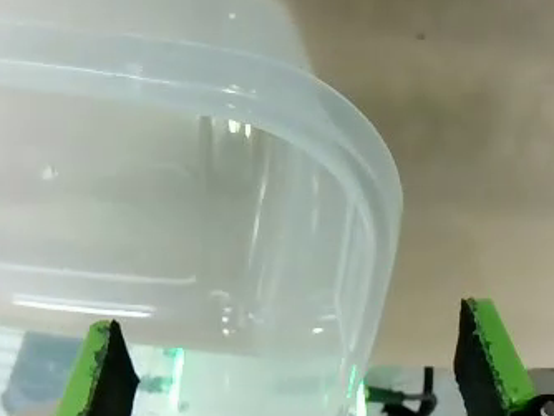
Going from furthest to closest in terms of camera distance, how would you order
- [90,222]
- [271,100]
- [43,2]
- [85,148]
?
1. [90,222]
2. [85,148]
3. [43,2]
4. [271,100]

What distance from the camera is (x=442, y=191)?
0.229m

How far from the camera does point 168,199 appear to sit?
0.232m

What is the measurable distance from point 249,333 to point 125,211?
90 mm

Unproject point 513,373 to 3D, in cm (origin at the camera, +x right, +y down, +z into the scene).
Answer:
(4.8, 3.4, 11.3)

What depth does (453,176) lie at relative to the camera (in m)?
0.224

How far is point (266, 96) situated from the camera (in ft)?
0.303

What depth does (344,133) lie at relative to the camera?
96mm

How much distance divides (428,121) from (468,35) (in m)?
0.035

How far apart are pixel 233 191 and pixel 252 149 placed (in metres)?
0.021

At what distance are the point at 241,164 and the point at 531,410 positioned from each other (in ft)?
0.474

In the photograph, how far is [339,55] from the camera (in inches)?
7.59

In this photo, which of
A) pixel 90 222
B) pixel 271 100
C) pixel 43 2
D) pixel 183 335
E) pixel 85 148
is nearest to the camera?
pixel 271 100

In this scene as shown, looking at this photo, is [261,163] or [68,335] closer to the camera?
[261,163]

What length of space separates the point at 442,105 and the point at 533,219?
0.073 metres

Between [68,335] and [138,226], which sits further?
[68,335]

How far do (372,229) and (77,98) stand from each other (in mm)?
138

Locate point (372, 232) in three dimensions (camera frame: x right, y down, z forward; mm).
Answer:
(17, 4, 106)

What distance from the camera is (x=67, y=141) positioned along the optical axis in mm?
215

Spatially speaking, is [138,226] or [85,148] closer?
[85,148]

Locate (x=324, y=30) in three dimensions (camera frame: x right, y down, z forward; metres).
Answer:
(0.015, -0.057, 0.187)

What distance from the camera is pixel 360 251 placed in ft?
0.361

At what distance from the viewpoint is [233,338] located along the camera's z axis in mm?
289
